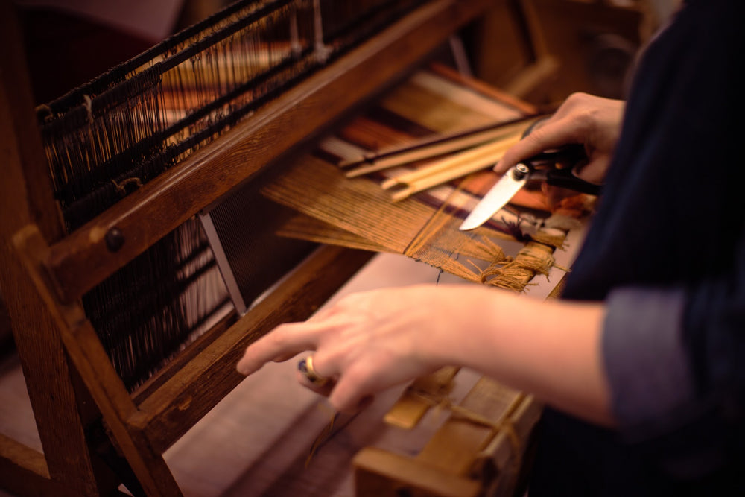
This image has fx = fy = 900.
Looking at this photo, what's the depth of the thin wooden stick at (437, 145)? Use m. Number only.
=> 0.932
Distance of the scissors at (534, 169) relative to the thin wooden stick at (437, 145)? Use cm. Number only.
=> 17.4
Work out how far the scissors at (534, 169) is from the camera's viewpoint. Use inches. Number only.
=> 30.7
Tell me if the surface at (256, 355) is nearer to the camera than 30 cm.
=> Nope
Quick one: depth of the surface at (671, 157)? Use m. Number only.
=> 0.539
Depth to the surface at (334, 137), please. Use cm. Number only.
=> 94.6
